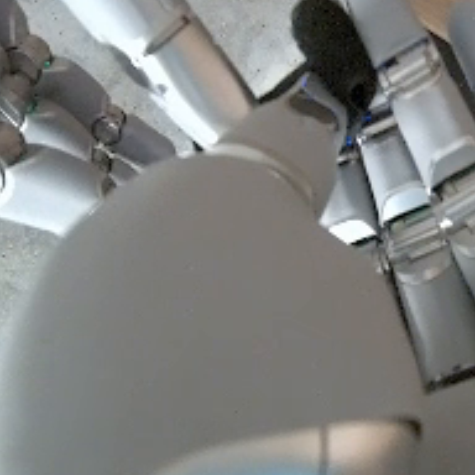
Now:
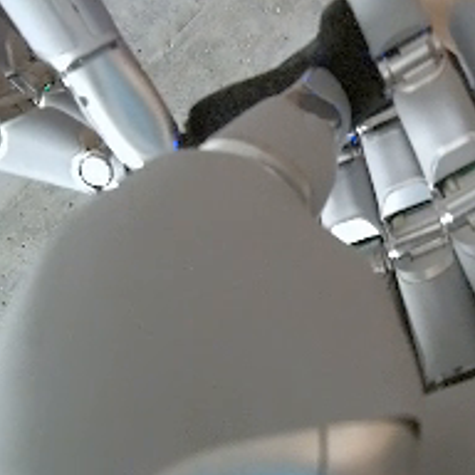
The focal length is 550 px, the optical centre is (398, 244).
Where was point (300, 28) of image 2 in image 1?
[276, 14]
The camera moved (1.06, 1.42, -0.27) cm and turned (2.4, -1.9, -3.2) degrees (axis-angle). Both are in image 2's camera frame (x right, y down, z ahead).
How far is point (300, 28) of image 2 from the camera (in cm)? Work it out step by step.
In image 1: (276, 14)
Lens distortion: small, but non-square pixels can throw off triangulation
Depth by eye ≈ 78.6 cm
